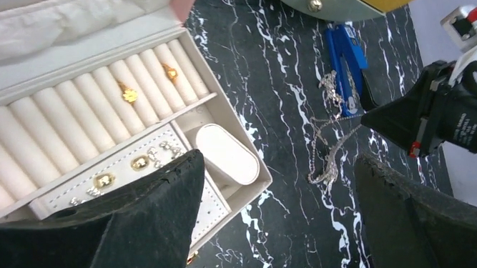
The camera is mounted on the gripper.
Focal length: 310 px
To reach the jewelry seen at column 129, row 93, which way would the white fabric strip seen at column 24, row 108 need to slide across the image, right or left?
(a) left (b) right
-> (b)
is the white fabric strip left or right of the gold stud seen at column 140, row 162 in this picture?
(a) right (b) left
-> (b)
Is 0.026 meters of forward travel too little to carry the fingertips to the point where they line up with the gold stud?
(a) No (b) Yes
-> (b)
Picture-wise, does getting the gold stud to the jewelry require moving it down or up?
(a) up (b) down
-> (a)
